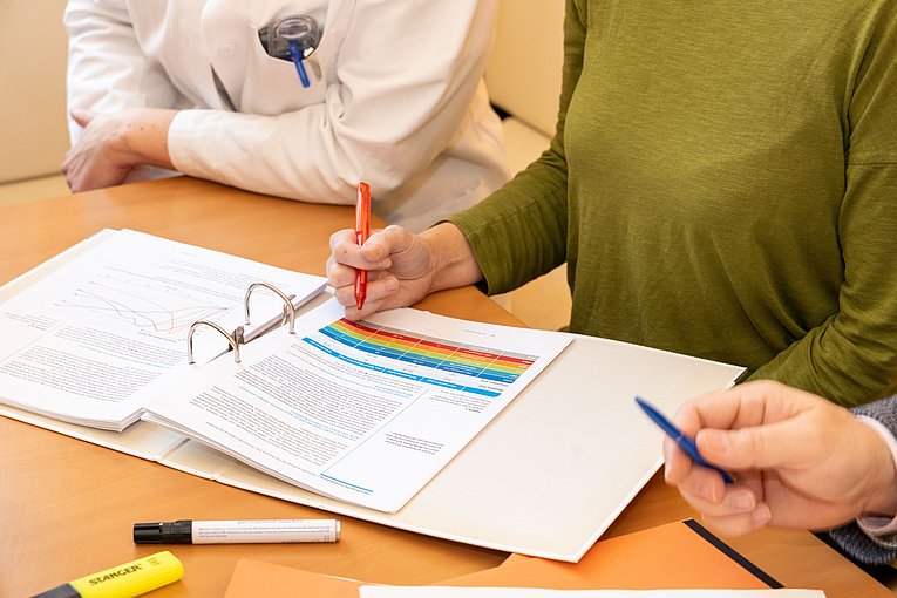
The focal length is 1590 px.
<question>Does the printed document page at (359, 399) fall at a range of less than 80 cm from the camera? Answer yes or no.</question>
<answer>no</answer>
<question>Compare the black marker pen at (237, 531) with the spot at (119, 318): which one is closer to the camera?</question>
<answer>Comparing how far the black marker pen at (237, 531) and the spot at (119, 318) are from the camera, the nearer is the black marker pen at (237, 531).</answer>
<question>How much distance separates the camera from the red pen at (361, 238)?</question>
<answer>Along the camera's viewing axis, the red pen at (361, 238) is 137 cm out.</answer>
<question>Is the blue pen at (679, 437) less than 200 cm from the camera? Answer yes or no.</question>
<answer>yes</answer>
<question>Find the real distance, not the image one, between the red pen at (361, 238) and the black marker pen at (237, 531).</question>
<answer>Taking depth into account, the red pen at (361, 238) and the black marker pen at (237, 531) are 35 cm apart.</answer>
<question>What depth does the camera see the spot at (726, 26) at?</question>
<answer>Along the camera's viewing axis, the spot at (726, 26) is 134 cm out.</answer>
